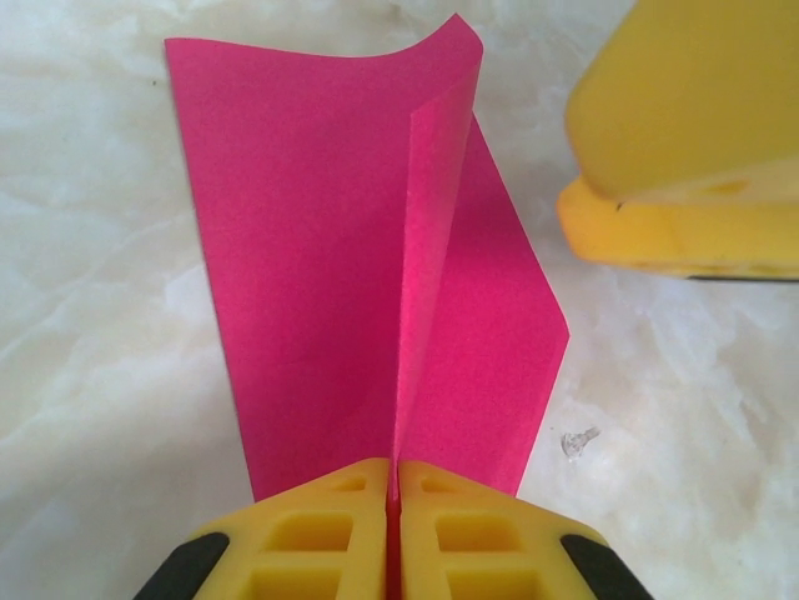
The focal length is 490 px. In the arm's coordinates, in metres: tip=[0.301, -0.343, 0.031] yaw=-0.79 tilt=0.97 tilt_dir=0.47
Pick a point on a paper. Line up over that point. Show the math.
Paper: at (392, 325)
Going straight down, the gripper lands at: (365, 491)
Error right in the picture ≈ 0.005 m
Error up in the picture ≈ 0.040 m
Picture right, in the arm's axes = (cos(yaw), sin(yaw)) = (cos(-0.79), sin(-0.79)) = (0.704, -0.710)
Picture up, in the arm's axes = (-sin(yaw), cos(yaw)) = (0.710, 0.704)
Move = error right · picture right + error up · picture up = 0.005 · (0.704, -0.710) + 0.040 · (0.710, 0.704) = (0.032, 0.025) m
Target = tip + move = (0.301, -0.343) + (0.032, 0.025) = (0.333, -0.318) m
Distance to move = √(0.032² + 0.025²) = 0.041 m
Lined up before the move (within 0.02 m)? 0.041 ≥ 0.02, so no
